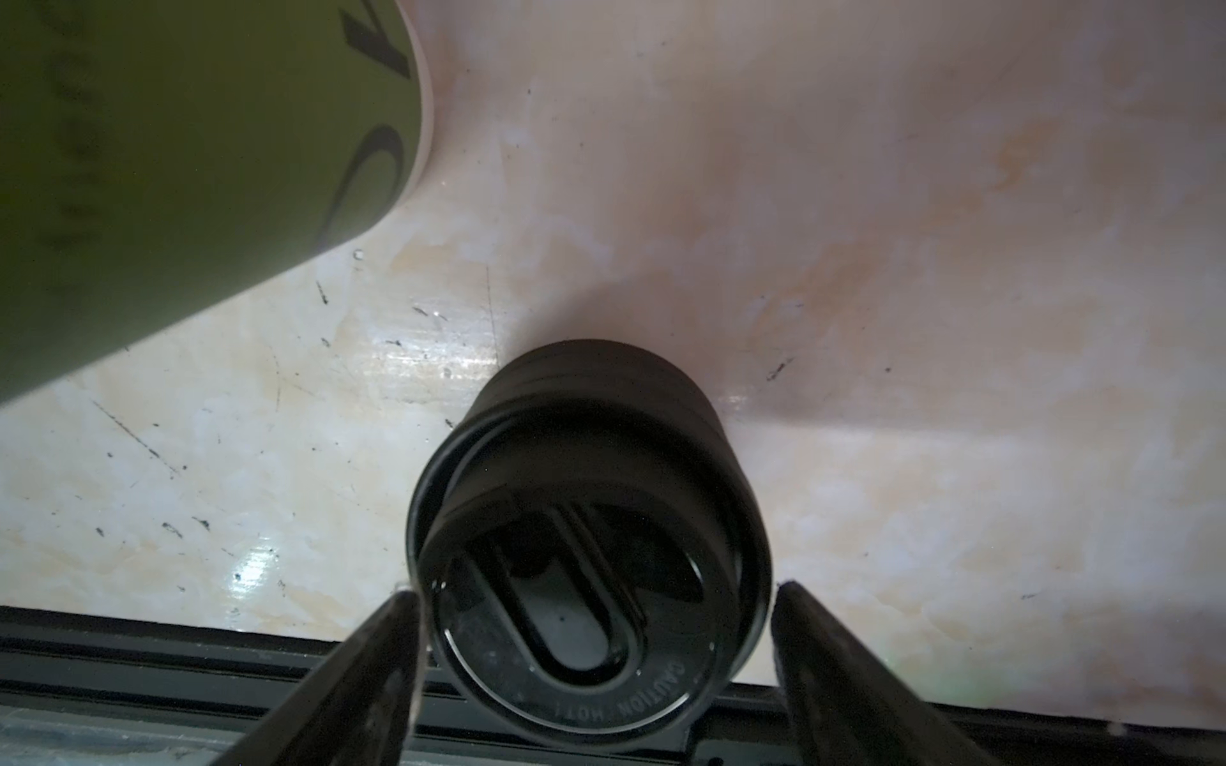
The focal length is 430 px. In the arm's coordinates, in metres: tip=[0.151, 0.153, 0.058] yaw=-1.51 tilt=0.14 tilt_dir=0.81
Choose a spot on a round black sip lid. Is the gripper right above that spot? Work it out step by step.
Round black sip lid: pixel (581, 650)
Spot straight below the gripper: (590, 607)
Gap right in the picture: about -0.001 m
Gap up in the picture: about -0.006 m
Picture right, in the arm's axes = (cos(yaw), sin(yaw)) = (cos(-1.51), sin(-1.51)) = (0.061, -0.998)
Picture up, in the arm's axes = (-sin(yaw), cos(yaw)) = (0.998, 0.061)
Move = gap right * picture right + gap up * picture up = -0.001 * (0.061, -0.998) + (-0.006) * (0.998, 0.061) = (-0.006, 0.001) m
Goal = tip + move = (0.151, 0.153) + (-0.006, 0.001) = (0.145, 0.154) m
Length of the move = sqrt((-0.006)^2 + 0.001^2) = 0.006 m
Lined up (within 0.02 m)? 0.006 < 0.02, so yes
